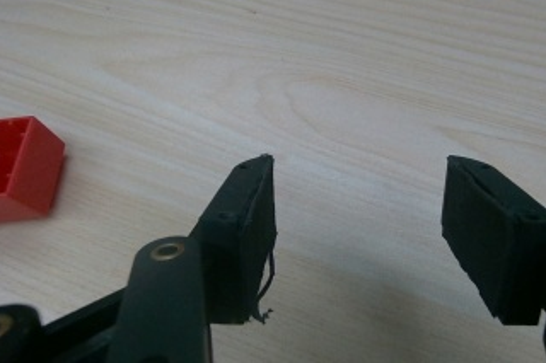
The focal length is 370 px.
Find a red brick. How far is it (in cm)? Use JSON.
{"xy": [7, 169], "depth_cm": 12.6}
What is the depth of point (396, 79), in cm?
17.1
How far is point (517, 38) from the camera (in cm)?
18.5
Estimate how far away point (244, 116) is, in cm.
16.0
